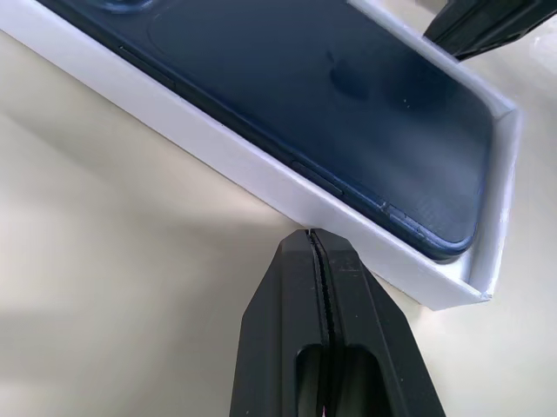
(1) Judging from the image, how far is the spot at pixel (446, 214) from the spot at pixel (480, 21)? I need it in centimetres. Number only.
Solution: 8.5
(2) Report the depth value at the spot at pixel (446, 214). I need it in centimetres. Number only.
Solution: 9.9
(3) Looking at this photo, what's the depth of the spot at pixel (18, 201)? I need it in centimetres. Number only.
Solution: 8.4
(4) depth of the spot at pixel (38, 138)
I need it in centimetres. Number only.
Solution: 9.1
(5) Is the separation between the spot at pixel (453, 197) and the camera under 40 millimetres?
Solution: no
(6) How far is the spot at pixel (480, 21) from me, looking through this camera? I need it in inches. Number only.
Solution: 5.1
